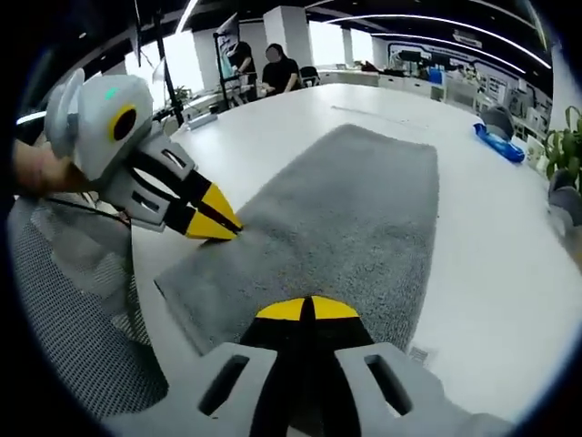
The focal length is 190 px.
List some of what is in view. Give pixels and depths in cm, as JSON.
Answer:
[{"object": "small white label", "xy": [418, 353], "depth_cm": 8.3}]

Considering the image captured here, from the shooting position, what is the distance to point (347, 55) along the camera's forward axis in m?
4.10

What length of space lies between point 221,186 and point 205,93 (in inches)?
131.37

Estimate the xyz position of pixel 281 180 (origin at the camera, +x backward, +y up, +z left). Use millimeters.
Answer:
(-226, 38, 24)

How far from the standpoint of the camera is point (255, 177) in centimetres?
25.4

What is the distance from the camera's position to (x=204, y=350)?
99mm

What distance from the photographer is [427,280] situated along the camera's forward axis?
0.392 ft

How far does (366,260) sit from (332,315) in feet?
0.22

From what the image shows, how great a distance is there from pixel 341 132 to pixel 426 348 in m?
0.32

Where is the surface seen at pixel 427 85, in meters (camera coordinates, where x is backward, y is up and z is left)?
(-1.662, 1.635, -1.618)

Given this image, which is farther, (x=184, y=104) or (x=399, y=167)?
(x=184, y=104)

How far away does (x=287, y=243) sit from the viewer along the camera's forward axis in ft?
0.52

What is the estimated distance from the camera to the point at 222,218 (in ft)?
0.53

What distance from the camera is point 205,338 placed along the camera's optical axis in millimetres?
105

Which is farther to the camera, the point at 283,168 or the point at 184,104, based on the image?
the point at 184,104

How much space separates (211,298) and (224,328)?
2.8 cm

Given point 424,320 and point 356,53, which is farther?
point 356,53

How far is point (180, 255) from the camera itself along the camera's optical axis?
16.7cm
